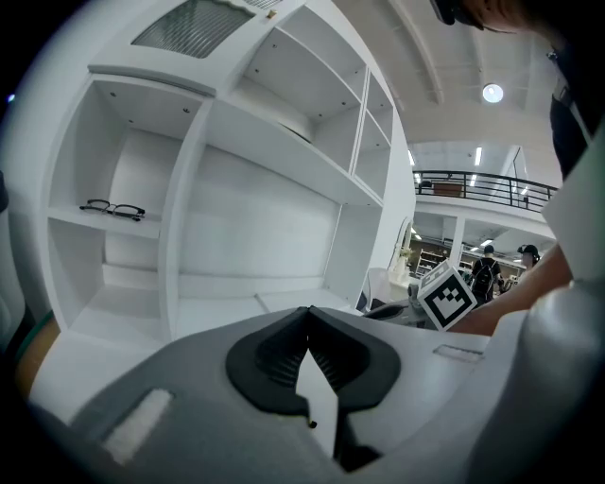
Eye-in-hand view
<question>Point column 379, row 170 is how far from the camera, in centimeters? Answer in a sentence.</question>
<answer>The estimated depth of point column 379, row 170 from the camera is 61.7 cm.</answer>
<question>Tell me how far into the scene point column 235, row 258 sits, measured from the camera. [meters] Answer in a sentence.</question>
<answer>The distance from the camera to point column 235, row 258 is 0.495 m.</answer>
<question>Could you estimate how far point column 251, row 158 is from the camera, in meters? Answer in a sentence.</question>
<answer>Looking through the camera, point column 251, row 158 is about 0.427 m away.</answer>
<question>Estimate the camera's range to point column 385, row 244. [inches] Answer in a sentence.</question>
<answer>Point column 385, row 244 lies at roughly 53.1 in from the camera.</answer>
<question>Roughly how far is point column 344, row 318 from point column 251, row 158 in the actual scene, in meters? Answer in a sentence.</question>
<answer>The vector from point column 344, row 318 to point column 251, row 158 has a length of 0.512 m.</answer>
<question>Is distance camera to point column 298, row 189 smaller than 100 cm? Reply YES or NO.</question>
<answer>YES.</answer>
